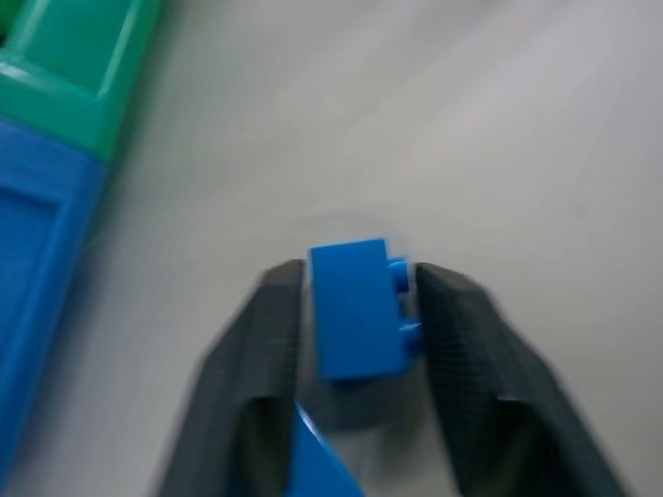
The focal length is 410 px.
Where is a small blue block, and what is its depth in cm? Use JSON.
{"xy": [357, 285], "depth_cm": 10.0}
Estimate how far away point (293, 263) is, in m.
0.102
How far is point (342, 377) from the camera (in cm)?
9.7
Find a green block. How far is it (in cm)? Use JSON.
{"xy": [81, 93], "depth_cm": 10.9}
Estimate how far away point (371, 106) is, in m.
0.132
